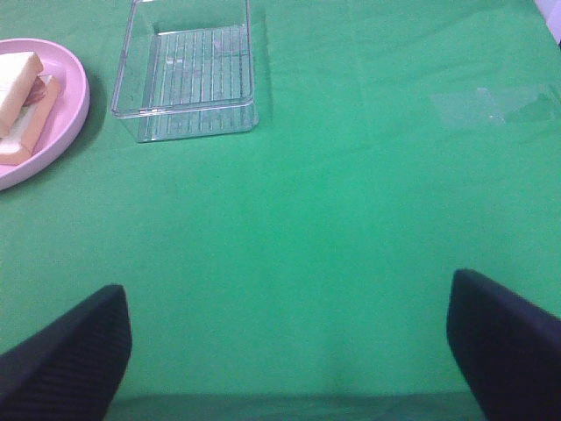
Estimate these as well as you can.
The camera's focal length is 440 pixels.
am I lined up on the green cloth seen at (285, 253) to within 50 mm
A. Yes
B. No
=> B
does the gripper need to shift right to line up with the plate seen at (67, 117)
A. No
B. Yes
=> A
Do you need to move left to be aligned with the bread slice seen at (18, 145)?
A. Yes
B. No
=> A
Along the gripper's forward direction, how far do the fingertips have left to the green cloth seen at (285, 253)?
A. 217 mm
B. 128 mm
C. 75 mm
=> A
